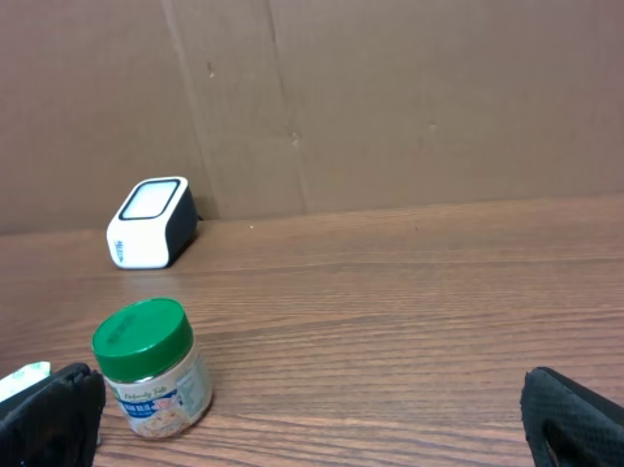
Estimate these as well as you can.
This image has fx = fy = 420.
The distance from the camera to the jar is 279 mm.
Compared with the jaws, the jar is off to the left.
